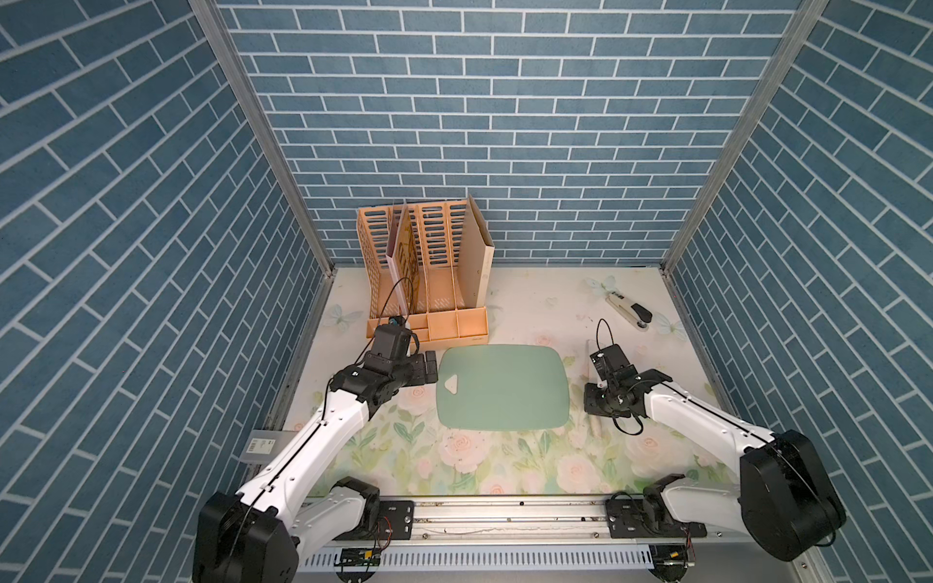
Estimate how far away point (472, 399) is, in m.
0.926
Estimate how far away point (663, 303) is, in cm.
114.8
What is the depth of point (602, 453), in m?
0.848
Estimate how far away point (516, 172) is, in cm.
99.7
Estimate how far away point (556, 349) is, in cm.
103.2
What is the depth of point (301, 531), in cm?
48.2
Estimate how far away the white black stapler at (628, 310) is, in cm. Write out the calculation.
Edges: (607, 295), (649, 324)
Real size ≈ 14.9 cm
Size in pixels = √((649 − 607)² + (324 − 295)²) = 51 px
Focal length ≈ 360 px
Depth = focal length × real size ÷ size in pixels = 360 × 14.9 ÷ 51 = 105.2 cm
